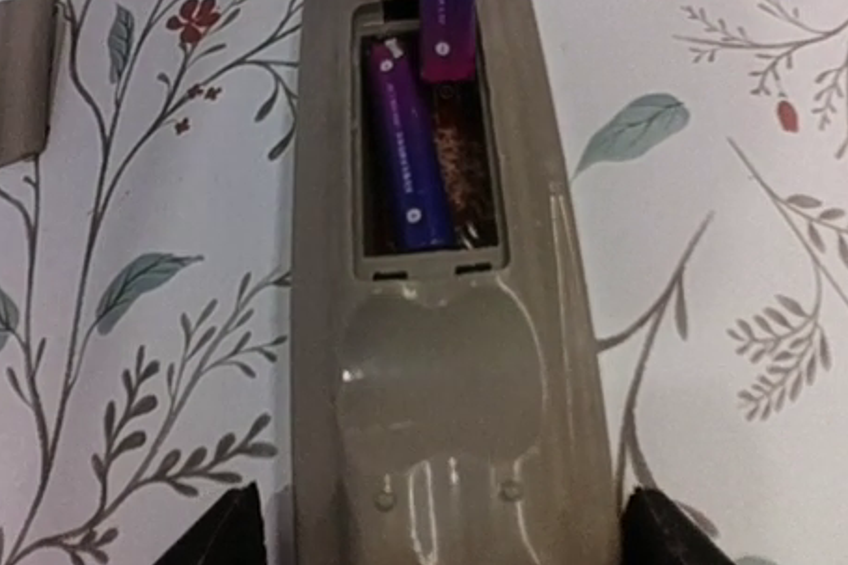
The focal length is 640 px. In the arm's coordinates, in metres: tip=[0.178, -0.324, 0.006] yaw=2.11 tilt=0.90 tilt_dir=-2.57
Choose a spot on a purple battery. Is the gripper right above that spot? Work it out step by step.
Purple battery: at (422, 217)
Going straight down, the gripper lands at: (442, 520)
Offset right in the picture ≈ -0.003 m
Offset up in the picture ≈ 0.050 m
Picture right, in the arm's axes = (cos(yaw), sin(yaw)) = (cos(2.11), sin(2.11)) = (-0.513, 0.858)
Picture up, in the arm's axes = (-sin(yaw), cos(yaw)) = (-0.858, -0.513)
Move = offset right × picture right + offset up × picture up = -0.003 × (-0.513, 0.858) + 0.050 × (-0.858, -0.513) = (-0.041, -0.028) m
Goal = tip + move = (0.178, -0.324) + (-0.041, -0.028) = (0.137, -0.352) m
Distance to move = √((-0.041)² + (-0.028)²) = 0.050 m
Lined up (within 0.02 m)? 0.050 ≥ 0.02, so no
